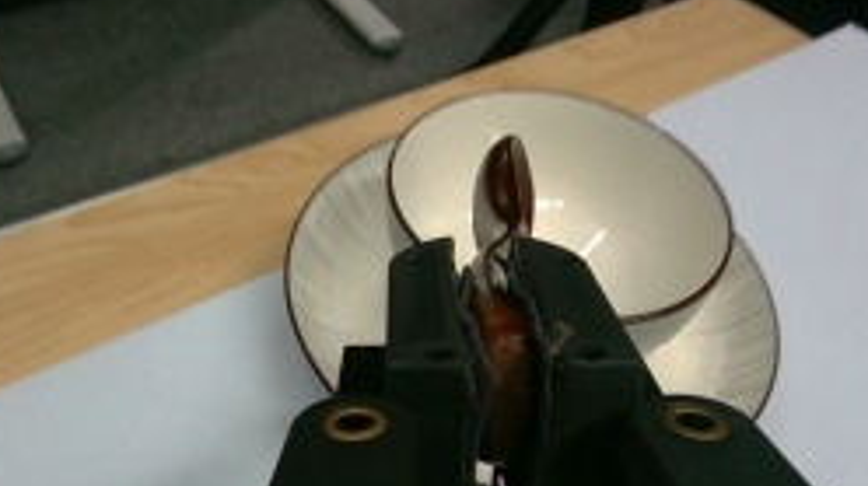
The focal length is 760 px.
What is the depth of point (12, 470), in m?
0.247
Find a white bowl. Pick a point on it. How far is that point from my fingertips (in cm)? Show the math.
Where the fingertips would meet: pixel (478, 323), depth ≈ 11.2 cm
White bowl: pixel (628, 197), depth ≈ 28.4 cm
Forward = object depth - fingertip depth = 28.4 - 11.2 = 17.2 cm
Right of the fingertips ≈ 7.3 cm
Down from the fingertips ≈ -3.7 cm
Straight-line distance = √(forward² + right² + down²) = √(17.2² + 7.3² + (-3.7)²) = 19.0 cm
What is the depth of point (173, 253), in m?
0.341
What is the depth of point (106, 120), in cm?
132.7
